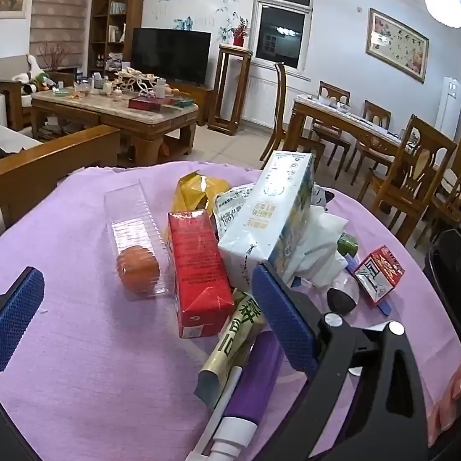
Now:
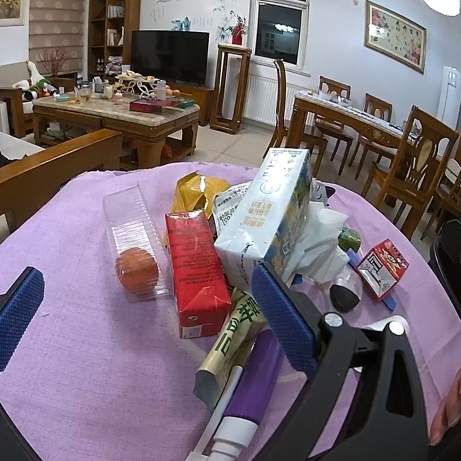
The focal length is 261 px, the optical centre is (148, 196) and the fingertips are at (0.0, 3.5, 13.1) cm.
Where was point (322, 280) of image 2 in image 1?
[319, 283]
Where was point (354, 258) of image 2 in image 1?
[351, 263]
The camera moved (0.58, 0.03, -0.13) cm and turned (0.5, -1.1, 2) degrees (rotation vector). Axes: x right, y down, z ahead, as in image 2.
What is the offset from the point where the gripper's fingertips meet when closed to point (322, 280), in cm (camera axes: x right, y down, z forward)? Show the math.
In image 1: (319, 283)
Lens distortion: too large to triangulate
Depth ≈ 20.1 cm
Right of the camera ≈ 16.8 cm
Down from the camera ≈ 8.1 cm
Offset = (right, down, depth) - fingertips = (16.8, 8.1, 20.1) - (0.0, 3.5, 13.1) = (16.8, 4.6, 7.0) cm
Between the fingers? no
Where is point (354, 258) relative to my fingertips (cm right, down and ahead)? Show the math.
In image 1: (351, 263)
Lens distortion: too large to triangulate
Depth ≈ 22.7 cm
Right of the camera ≈ 24.1 cm
Down from the camera ≈ 7.3 cm
Offset = (right, down, depth) - fingertips = (24.1, 7.3, 22.7) - (0.0, 3.5, 13.1) = (24.1, 3.8, 9.6) cm
Between the fingers? no
